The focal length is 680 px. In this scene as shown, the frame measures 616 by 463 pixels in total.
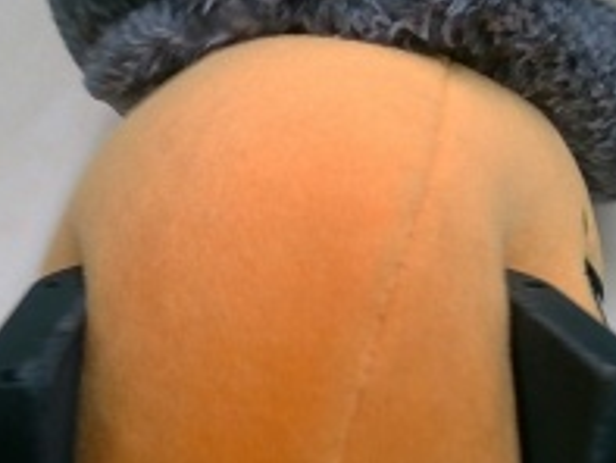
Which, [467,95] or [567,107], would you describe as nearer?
[467,95]

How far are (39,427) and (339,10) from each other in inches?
3.19

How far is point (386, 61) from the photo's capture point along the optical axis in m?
0.108

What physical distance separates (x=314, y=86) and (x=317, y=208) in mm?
21

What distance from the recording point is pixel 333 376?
80 millimetres

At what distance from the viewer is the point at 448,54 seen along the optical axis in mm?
123

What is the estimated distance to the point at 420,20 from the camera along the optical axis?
0.113 metres

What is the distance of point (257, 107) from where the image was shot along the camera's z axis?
0.309 ft

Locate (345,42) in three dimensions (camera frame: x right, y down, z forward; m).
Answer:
(0.006, -0.030, 0.112)

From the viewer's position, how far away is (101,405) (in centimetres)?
8.0

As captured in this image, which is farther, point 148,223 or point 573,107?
point 573,107

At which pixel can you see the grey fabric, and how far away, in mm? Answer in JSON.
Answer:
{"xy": [376, 1], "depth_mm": 113}

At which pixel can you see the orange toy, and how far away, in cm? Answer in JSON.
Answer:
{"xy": [314, 345], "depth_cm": 8.1}

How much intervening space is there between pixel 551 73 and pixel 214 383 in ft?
0.324

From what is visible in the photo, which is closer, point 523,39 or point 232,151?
point 232,151

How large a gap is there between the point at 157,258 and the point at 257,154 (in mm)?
19

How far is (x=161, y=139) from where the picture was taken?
0.309ft

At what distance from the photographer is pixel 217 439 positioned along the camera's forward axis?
7.8cm

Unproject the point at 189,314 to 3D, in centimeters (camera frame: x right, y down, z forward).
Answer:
(-1.5, 1.0, 8.1)
